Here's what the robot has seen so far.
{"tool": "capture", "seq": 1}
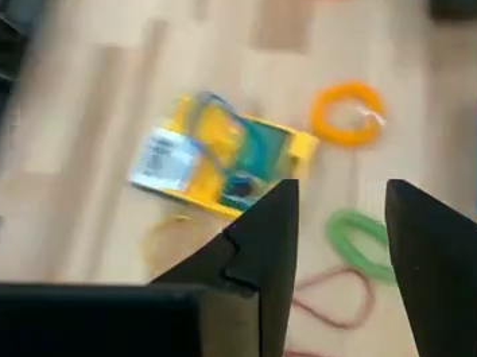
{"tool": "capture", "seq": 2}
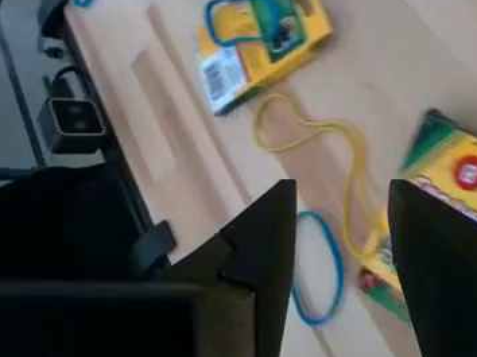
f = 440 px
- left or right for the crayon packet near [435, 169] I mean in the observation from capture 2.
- Right.
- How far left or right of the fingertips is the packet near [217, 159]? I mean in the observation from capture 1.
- Left 6.8 cm.
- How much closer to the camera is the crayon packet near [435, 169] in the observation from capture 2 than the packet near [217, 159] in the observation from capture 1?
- 6.4 cm.
